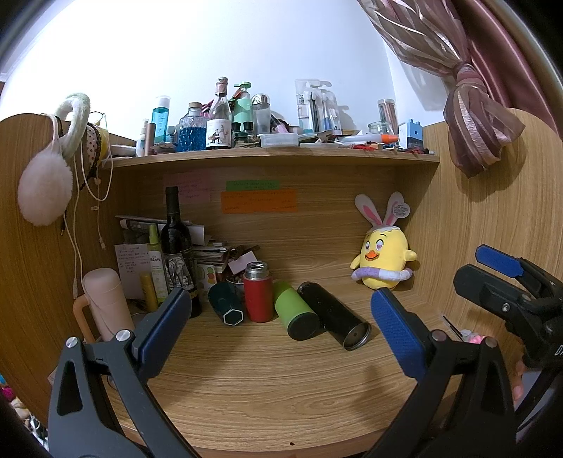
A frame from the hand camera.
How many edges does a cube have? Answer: Twelve edges
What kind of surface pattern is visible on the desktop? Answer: A wood grain pattern
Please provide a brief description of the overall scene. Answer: A curved wooden desk with a raised back and an upper shelf holds an assortment of bottles, drinking vessels and papers, along with a plush toy. Dark gripper fingers with blue pads extend into the view from the lower edge and the right side. A gathered, shiny curtain hangs at the upper right against a pale wall.
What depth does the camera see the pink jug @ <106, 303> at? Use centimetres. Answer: 26.6
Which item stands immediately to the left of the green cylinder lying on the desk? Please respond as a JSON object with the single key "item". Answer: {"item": "red flask"}
